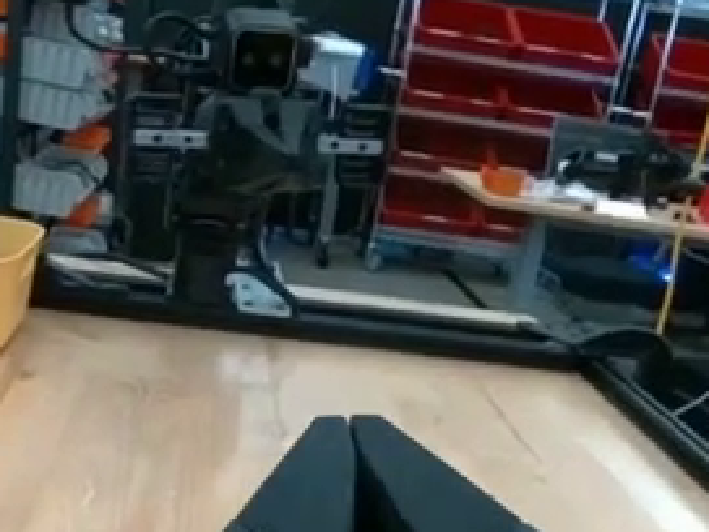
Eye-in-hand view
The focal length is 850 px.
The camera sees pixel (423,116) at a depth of 4194 millimetres.
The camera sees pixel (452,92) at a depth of 4237 millimetres.
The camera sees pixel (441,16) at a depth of 4121 millimetres.
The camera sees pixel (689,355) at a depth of 3371 millimetres.
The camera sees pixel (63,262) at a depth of 872 millimetres.
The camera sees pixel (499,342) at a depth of 788 millimetres.
